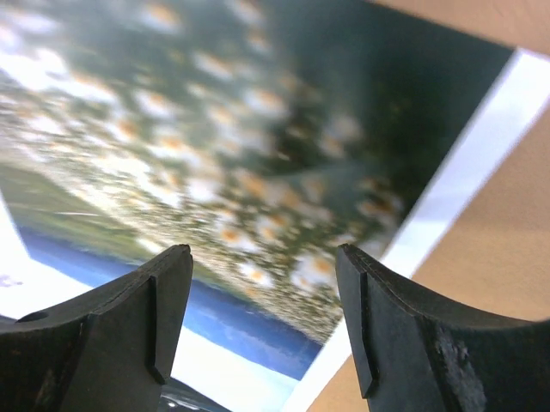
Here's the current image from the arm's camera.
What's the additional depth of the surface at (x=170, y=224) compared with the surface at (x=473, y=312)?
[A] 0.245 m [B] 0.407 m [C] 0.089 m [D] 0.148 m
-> D
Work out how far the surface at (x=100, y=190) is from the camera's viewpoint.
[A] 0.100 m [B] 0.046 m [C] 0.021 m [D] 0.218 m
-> D
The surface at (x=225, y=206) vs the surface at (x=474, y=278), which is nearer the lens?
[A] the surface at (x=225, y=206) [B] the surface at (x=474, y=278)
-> B
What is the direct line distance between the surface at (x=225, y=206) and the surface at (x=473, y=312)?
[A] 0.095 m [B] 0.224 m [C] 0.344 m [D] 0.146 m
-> D
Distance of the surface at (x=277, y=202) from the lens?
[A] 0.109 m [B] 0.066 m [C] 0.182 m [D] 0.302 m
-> C
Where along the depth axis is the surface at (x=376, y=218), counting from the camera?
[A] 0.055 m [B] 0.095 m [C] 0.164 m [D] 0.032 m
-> C
